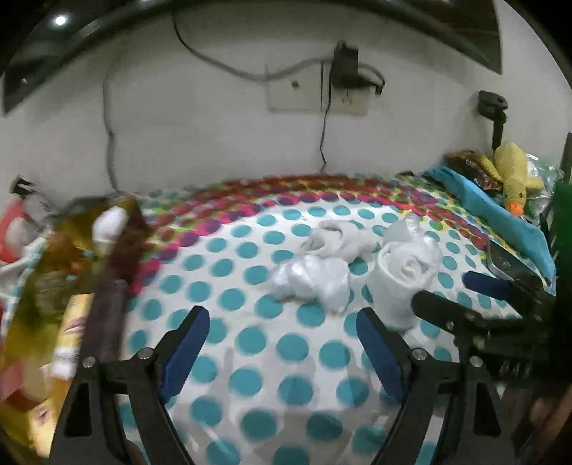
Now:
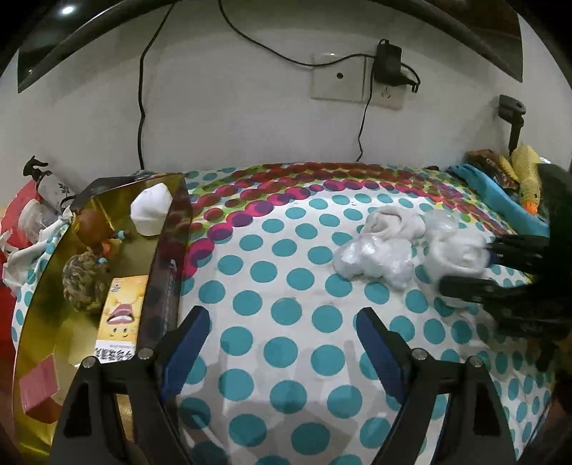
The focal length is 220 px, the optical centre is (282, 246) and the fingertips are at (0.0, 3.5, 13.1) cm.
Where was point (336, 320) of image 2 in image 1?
[260, 342]
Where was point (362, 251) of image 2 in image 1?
[291, 272]
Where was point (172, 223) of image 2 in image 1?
[129, 243]
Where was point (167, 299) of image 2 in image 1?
[113, 315]
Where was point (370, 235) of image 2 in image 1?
[306, 253]
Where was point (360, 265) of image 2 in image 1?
[291, 287]
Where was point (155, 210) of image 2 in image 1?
[109, 232]
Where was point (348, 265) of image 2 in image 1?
[278, 287]
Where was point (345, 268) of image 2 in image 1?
[276, 289]
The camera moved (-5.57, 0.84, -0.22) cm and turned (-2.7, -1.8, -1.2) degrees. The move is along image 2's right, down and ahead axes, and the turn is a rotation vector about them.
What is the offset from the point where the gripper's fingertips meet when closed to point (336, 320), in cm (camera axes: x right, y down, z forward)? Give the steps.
Match in image 1: (260, 342)
Lens distortion: too large to triangulate
Depth by eye ~ 16.2 cm
Right of the camera ~ 4.3 cm
Down from the camera ~ 5.8 cm
Offset = (right, down, depth) - fingertips = (4.3, 5.8, 16.2) - (0.0, 3.5, 13.1) = (4.3, 2.3, 3.1) cm
Between the fingers? no
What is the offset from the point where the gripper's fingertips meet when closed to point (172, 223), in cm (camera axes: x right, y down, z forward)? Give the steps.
Match in image 1: (129, 243)
Lens distortion: too large to triangulate
Depth by eye ~ 18.0 cm
Right of the camera ~ -9.8 cm
Down from the camera ~ -2.1 cm
Offset = (right, down, depth) - fingertips = (-9.8, -2.1, 18.0) - (0.0, 3.5, 13.1) = (-9.8, -5.6, 4.9) cm
Between the fingers? no
